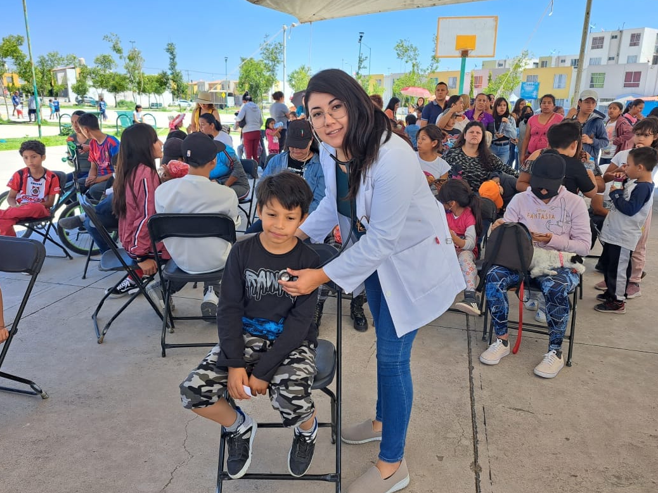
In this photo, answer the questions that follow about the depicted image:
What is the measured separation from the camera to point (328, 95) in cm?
159

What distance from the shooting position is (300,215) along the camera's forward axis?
1915mm

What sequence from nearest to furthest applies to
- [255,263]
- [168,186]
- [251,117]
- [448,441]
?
1. [255,263]
2. [448,441]
3. [168,186]
4. [251,117]

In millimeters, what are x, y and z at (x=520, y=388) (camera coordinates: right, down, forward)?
(1196, 886, 2880)

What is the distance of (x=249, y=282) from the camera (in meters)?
1.94

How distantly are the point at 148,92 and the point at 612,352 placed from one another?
4482cm

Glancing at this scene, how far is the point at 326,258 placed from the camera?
2.11 meters

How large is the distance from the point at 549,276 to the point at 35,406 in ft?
10.7

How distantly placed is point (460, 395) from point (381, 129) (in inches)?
73.3

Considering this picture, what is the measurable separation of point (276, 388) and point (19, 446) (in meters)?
1.45

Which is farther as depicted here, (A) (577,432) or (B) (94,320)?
(B) (94,320)

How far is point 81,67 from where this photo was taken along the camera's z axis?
41882mm

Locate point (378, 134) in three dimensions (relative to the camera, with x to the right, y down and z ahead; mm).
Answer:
(175, -399, 1621)

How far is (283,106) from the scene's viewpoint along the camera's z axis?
36.8 feet

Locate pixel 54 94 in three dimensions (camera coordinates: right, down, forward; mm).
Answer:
(-19687, -10950, 32740)

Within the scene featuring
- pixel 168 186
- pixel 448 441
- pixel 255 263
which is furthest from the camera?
pixel 168 186

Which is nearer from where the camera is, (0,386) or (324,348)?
(324,348)

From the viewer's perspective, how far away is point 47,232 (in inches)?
190

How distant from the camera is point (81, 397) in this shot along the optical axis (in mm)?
2689

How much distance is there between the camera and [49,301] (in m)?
3.91

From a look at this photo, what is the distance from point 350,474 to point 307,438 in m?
0.37

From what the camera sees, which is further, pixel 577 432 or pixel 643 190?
pixel 643 190

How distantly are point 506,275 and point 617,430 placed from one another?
111 centimetres
